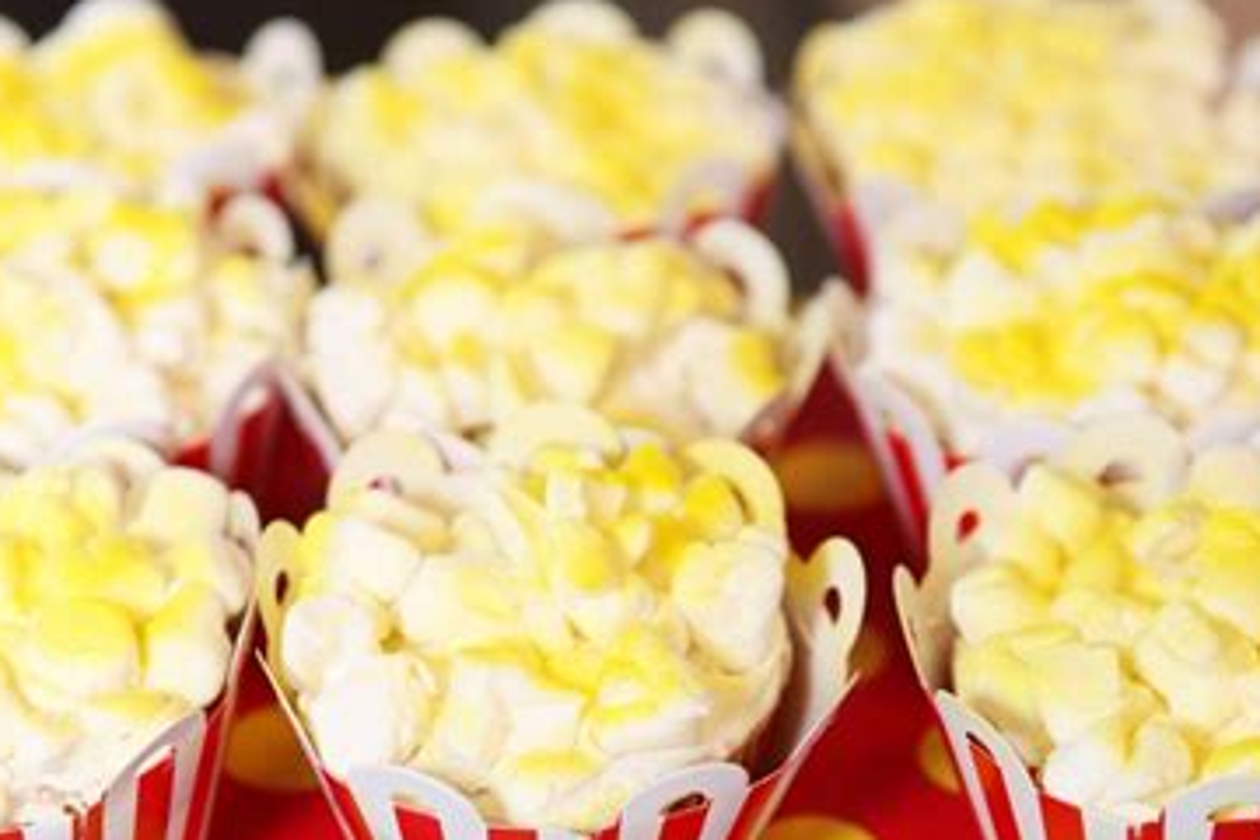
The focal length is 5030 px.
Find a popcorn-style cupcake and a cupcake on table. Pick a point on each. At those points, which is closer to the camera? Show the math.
Popcorn-style cupcake: at (551, 680), depth ≈ 65.3 cm
Cupcake on table: at (1041, 106), depth ≈ 82.7 cm
Compare the depths: 65.3 < 82.7
Closer to the camera: popcorn-style cupcake
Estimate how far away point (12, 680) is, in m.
0.66
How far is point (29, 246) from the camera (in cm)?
75.6
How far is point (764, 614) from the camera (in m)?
0.67
